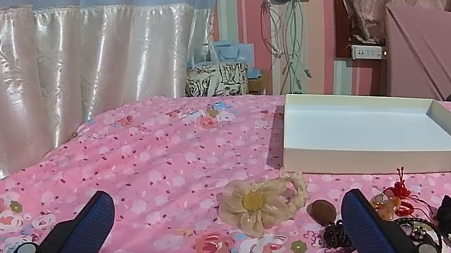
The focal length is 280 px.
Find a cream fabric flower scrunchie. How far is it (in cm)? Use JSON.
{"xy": [252, 207], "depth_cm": 24.8}
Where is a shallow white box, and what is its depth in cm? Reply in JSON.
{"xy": [331, 135], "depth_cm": 42.2}
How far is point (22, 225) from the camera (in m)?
0.224
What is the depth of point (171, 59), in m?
0.730
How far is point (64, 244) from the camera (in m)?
0.067
